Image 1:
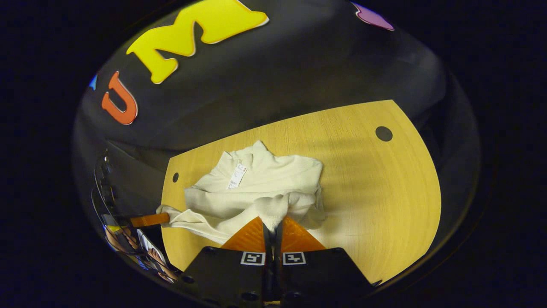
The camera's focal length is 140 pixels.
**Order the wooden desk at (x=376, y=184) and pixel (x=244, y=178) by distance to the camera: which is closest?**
the wooden desk at (x=376, y=184)

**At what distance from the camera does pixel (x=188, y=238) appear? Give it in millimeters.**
approx. 362 mm

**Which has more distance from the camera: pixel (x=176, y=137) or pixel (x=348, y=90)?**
pixel (x=176, y=137)

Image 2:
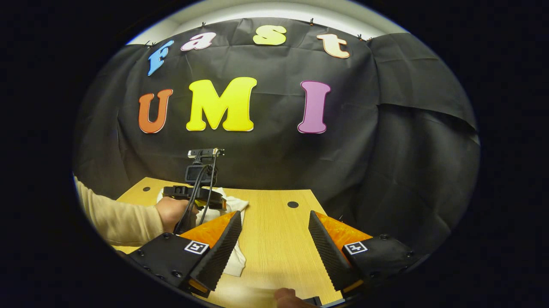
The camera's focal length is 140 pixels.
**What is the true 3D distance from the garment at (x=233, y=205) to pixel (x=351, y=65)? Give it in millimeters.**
approx. 1100 mm

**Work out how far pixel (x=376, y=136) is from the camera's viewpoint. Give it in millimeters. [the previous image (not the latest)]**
approx. 327 mm

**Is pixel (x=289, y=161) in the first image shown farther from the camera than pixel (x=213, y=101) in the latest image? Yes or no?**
no

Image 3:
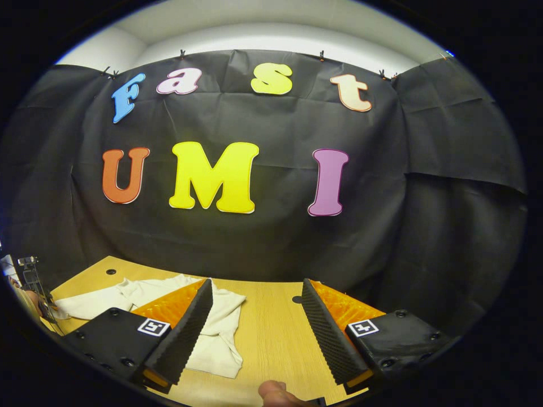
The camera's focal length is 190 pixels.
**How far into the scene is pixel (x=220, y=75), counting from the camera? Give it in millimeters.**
approx. 661 mm

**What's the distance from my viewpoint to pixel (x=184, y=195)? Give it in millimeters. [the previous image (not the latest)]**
approx. 221 mm

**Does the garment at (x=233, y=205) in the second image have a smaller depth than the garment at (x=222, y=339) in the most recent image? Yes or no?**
no

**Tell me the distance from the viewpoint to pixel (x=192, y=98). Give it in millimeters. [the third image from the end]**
approx. 287 mm

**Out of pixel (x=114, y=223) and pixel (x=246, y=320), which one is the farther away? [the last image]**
pixel (x=114, y=223)

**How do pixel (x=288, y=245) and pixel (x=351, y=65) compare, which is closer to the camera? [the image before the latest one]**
pixel (x=288, y=245)

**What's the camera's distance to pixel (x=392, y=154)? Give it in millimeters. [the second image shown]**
approx. 529 mm

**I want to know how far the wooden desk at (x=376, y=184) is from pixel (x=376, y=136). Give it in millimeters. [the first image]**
approx. 169 mm

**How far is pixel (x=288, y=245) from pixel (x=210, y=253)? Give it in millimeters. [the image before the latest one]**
approx. 411 mm

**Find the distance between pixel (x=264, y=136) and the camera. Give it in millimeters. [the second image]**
approx. 649 mm

